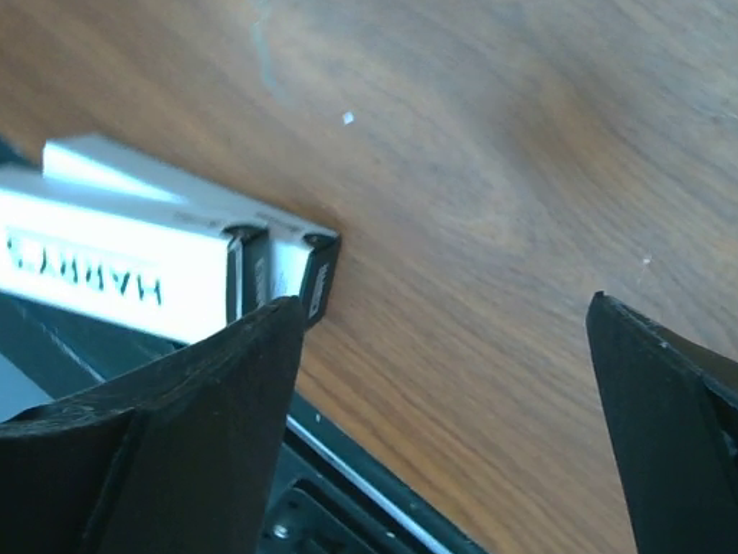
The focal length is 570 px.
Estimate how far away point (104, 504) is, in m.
0.065
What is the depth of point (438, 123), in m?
0.279
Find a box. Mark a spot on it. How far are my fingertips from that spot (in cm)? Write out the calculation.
Where the fingertips would meet: pixel (443, 307), depth: about 14.9 cm
Box: pixel (173, 272), depth: about 26.1 cm
Ahead = object depth - fingertip depth = 26.1 - 14.9 = 11.2 cm
Right of the fingertips: about -12.6 cm
Down from the fingertips: about -0.2 cm
Total distance = sqrt(ahead^2 + right^2 + down^2) = sqrt(11.2^2 + (-12.6)^2 + (-0.2)^2) = 16.9 cm
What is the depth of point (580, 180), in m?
0.269
